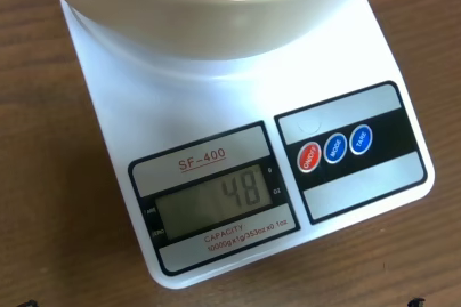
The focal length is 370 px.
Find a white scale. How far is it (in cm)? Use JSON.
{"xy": [204, 86], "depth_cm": 17.3}
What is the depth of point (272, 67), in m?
0.178
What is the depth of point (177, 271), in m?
0.168
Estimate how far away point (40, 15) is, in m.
0.199
